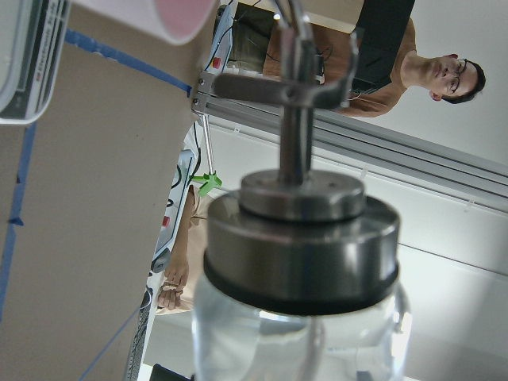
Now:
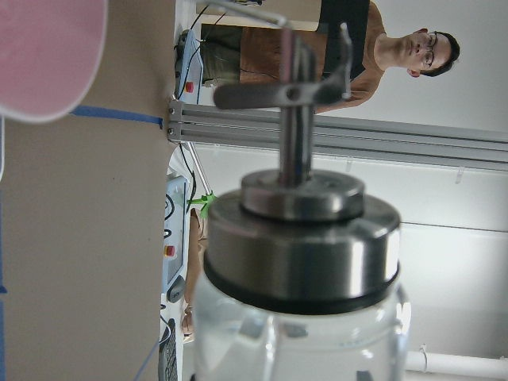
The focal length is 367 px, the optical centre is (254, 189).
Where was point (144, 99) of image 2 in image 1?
[180, 63]
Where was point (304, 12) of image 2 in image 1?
[343, 12]
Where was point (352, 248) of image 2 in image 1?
moved
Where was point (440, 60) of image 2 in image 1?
[464, 88]
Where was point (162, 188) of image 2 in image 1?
[176, 156]
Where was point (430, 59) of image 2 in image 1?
[455, 86]
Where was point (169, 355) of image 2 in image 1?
[141, 324]
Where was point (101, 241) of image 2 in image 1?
[113, 196]
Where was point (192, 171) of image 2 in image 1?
[199, 148]
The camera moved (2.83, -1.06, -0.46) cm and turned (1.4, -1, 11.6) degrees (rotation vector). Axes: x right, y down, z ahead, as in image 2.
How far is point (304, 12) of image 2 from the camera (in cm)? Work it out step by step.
In image 1: (343, 12)
Lens distortion: small
Corrected for the turn = (343, 12) rotated by (-1.4, 1, -11.6) degrees = (312, 8)
Parallax in x = 312 - 304 = 8 px, too small to triangulate
Depth by eye ~ 117.1 cm
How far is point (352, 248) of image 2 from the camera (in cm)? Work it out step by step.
In image 1: it moved, so can't triangulate
Depth by eye ~ 17.7 cm
